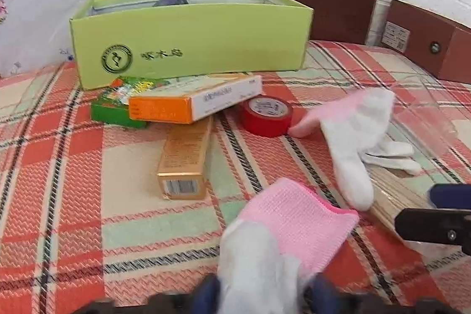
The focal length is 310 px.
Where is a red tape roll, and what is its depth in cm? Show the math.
Position in the image: (267, 116)
Edges: (240, 111), (290, 121)
Apparent size = √((290 − 240)² + (121 − 111)²) = 51 px
Real size ≈ 4.6 cm
Depth = focal length × real size / apparent size = 310 × 4.6 / 51 = 28.0 cm
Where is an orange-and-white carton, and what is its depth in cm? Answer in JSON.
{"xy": [196, 97], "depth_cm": 21.0}
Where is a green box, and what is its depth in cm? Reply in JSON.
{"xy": [190, 34], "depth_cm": 29.6}
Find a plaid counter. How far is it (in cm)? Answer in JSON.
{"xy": [39, 214], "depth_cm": 18.2}
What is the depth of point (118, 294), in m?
0.154
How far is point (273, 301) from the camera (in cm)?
13.3
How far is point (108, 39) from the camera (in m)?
0.263
